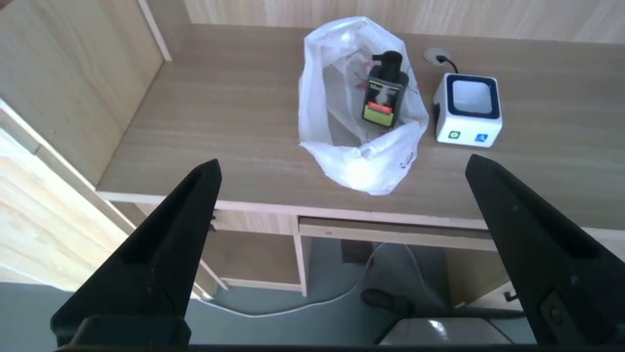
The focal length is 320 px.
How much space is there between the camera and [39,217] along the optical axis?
1.855 feet

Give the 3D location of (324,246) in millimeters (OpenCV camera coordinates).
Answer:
(43, 235, 1192)

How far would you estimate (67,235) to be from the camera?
2.061 ft

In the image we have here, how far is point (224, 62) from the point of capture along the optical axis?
0.675 metres

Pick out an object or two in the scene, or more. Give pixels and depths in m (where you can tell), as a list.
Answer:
- shopping bag (356, 147)
- scanner (467, 109): 0.523 m

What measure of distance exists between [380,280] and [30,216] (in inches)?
37.71

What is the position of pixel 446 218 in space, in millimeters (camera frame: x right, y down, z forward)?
(199, 53, 483)

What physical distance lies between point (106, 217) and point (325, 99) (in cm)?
43.0

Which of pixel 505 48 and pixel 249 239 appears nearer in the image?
pixel 505 48

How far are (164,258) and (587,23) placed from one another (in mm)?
917

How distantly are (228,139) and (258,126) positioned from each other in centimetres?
5.8

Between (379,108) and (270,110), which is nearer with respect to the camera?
(379,108)

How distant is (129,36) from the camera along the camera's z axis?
55.8cm

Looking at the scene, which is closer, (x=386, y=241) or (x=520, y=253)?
(x=520, y=253)

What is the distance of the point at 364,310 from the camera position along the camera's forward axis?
106.7 centimetres

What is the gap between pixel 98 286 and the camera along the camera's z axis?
7.6cm

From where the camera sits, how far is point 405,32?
28.36 inches

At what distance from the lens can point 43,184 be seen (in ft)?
1.519
